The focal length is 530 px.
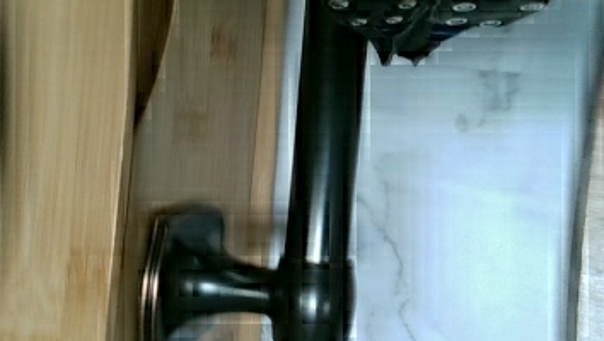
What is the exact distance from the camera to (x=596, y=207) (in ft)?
0.659

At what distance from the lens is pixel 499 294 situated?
0.738 ft

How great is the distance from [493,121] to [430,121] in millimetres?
26

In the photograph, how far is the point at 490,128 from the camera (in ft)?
0.743

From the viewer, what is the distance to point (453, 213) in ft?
0.758

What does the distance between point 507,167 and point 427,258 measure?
52 mm

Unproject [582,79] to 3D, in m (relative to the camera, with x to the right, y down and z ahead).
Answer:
(0.113, -0.037, 0.215)

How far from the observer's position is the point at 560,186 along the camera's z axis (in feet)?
0.716

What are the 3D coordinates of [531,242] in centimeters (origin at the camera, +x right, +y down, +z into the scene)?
(9.5, 3.0, 22.2)

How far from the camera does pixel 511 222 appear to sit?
0.224 meters

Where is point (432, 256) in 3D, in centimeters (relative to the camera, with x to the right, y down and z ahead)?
(5.7, 3.8, 23.3)

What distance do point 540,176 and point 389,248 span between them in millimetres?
69

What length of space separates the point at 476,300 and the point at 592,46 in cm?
11.4

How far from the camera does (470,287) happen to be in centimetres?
22.8

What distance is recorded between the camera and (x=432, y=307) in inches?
9.17

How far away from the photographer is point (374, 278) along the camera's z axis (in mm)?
241

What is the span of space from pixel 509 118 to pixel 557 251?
5.8cm

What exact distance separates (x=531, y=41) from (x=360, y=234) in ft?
0.361
